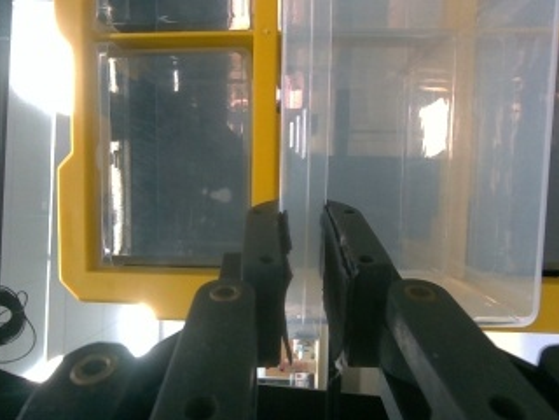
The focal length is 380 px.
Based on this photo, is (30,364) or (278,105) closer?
(278,105)

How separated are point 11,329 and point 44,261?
34.5 centimetres

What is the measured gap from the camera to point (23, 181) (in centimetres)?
185.5

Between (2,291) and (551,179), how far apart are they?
213.8 centimetres

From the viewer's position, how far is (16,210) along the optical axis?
185.4cm

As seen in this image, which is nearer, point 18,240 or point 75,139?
point 75,139

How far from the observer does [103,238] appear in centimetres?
19.3

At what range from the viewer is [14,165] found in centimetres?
184.8

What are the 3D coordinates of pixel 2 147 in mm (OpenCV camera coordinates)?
(-1377, -308, 1816)

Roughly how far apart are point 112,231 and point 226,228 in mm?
60

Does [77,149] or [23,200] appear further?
[23,200]

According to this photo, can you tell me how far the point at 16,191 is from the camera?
185.2cm

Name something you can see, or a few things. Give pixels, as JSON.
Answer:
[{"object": "clear drawer", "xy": [418, 158]}]

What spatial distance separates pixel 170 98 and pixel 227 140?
0.037m

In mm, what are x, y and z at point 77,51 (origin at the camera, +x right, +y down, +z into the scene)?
(-99, -78, 181)

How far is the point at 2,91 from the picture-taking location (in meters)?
1.816

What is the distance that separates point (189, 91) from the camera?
195 millimetres

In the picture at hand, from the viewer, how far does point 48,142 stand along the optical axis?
1.857 metres
